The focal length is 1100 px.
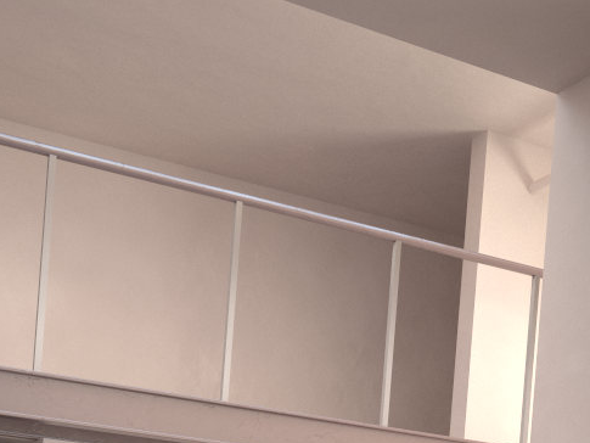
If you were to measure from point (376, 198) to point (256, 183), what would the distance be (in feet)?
2.87

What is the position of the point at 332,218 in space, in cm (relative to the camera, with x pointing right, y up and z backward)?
(18, 1, -565)

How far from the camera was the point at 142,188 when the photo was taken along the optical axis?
8.03 meters

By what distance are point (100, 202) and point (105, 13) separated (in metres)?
1.79

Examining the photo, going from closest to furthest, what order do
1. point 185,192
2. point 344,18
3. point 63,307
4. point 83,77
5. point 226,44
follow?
point 344,18 < point 226,44 < point 83,77 < point 63,307 < point 185,192

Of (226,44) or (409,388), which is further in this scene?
(409,388)

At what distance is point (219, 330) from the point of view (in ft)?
26.3

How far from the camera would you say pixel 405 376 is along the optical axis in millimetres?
8579

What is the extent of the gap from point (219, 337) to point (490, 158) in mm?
2215

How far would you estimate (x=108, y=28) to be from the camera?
21.3 feet

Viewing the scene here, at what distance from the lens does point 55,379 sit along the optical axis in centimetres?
485

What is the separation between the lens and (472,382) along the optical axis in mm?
6766

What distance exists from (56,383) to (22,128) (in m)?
3.25

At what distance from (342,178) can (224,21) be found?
210cm

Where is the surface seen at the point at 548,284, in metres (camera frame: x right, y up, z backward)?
(0.42, -0.10, -1.90)

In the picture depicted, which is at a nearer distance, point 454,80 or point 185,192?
point 454,80

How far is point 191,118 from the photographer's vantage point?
7.47 m

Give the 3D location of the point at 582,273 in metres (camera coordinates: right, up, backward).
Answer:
(0.46, -0.08, -1.82)

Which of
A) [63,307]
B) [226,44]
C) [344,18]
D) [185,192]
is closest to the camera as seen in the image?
[344,18]

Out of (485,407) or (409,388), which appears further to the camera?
(409,388)

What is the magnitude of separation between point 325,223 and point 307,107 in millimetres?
1664

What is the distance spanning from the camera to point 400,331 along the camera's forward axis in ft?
28.4

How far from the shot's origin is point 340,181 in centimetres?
824
